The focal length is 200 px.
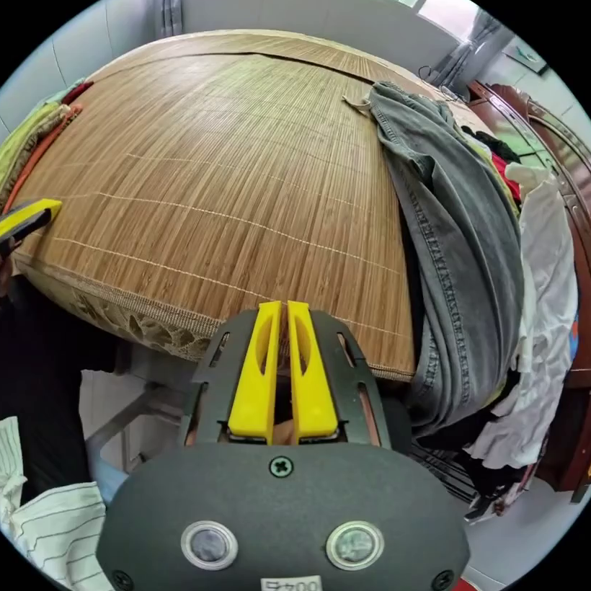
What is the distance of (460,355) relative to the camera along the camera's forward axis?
16.6 cm

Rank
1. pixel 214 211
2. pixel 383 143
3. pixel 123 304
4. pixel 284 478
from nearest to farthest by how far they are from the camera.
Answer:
pixel 284 478
pixel 123 304
pixel 214 211
pixel 383 143

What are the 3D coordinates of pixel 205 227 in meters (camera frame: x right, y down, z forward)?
(-0.083, -0.065, 0.171)

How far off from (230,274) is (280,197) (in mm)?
99

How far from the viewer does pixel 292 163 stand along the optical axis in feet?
0.711

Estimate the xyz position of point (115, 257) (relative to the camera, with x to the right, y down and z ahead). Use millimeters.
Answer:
(-174, -41, 147)

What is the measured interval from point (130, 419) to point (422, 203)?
0.753 meters

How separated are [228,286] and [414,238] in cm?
21.4

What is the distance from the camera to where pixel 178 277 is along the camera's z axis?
6.15 inches

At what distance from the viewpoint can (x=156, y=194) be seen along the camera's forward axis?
0.169 m

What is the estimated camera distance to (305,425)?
5.8 cm

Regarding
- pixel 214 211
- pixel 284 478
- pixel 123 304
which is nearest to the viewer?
pixel 284 478

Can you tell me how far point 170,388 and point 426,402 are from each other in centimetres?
75.1

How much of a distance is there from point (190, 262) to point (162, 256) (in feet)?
0.097

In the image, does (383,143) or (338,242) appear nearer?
(338,242)

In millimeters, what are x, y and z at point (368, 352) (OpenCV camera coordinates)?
(70, 52, 179)

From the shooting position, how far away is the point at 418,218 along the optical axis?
20.9cm

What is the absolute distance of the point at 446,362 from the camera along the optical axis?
168 mm

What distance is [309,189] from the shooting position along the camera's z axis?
0.212 m

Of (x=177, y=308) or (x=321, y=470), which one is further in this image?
(x=177, y=308)

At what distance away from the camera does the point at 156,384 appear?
0.575 metres

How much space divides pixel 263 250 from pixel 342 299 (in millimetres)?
87
